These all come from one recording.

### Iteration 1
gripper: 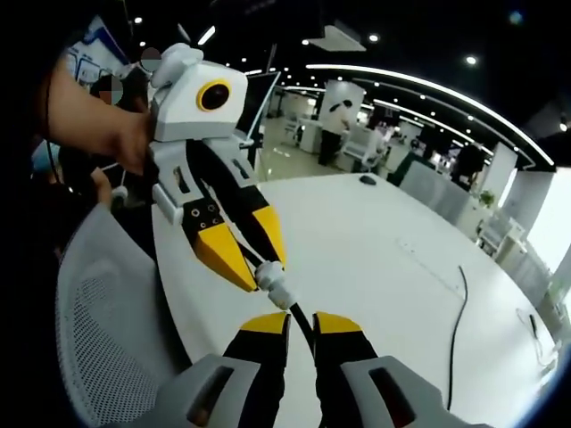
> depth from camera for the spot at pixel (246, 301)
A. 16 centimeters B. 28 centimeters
B. 28 centimeters
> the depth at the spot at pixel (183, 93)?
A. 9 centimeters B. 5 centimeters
A. 9 centimeters
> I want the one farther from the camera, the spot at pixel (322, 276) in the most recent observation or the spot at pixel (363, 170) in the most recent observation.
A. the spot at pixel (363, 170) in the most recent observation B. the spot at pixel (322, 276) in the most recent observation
A. the spot at pixel (363, 170) in the most recent observation
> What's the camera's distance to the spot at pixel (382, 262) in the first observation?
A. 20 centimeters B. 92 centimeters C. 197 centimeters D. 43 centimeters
D. 43 centimeters

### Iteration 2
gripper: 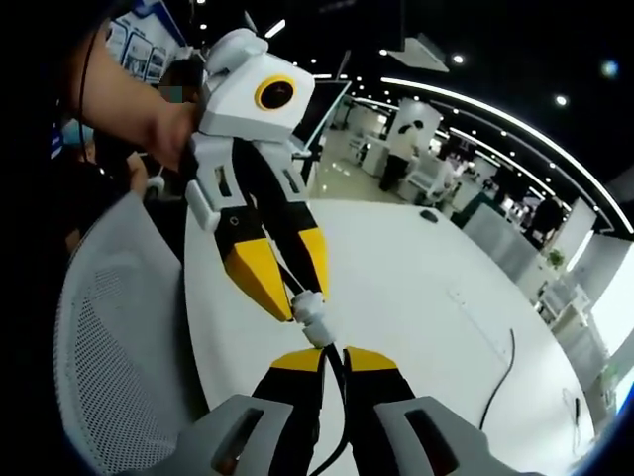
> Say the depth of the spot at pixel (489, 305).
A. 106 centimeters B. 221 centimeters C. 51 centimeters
C. 51 centimeters
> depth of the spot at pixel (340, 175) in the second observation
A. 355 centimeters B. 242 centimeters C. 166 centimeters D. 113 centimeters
A. 355 centimeters
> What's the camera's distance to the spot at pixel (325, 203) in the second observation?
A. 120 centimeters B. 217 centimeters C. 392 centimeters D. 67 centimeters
D. 67 centimeters
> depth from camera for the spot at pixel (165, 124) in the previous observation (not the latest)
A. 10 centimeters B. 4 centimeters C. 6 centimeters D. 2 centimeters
A. 10 centimeters
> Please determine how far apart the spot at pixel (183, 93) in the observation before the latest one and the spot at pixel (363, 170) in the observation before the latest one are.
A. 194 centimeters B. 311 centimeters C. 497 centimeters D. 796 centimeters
B. 311 centimeters
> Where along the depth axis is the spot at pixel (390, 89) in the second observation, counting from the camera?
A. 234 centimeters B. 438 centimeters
B. 438 centimeters
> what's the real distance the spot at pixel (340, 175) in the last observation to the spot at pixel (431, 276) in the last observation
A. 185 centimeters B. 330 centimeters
B. 330 centimeters
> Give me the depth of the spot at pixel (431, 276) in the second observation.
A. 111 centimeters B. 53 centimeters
B. 53 centimeters
